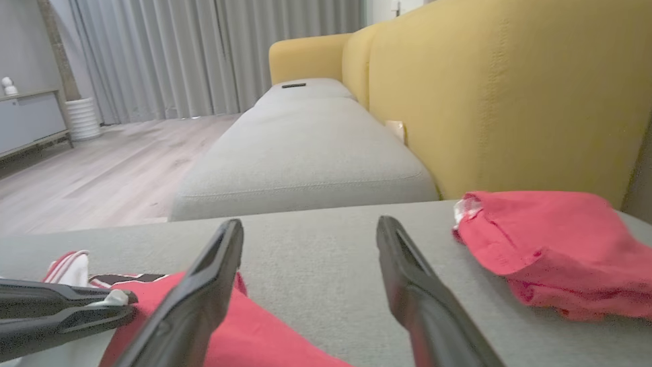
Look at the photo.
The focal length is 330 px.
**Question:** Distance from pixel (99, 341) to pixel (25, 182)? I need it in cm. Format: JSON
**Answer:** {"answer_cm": 251.4}

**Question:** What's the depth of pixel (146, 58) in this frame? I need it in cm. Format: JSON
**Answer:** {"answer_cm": 354.0}

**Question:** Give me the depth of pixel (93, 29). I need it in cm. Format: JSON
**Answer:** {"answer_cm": 340.6}

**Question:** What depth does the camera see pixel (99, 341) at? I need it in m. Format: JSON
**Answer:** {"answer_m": 0.143}

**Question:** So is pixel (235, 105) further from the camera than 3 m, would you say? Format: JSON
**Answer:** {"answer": true}

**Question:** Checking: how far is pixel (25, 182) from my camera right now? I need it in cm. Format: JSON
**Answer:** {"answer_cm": 192.4}

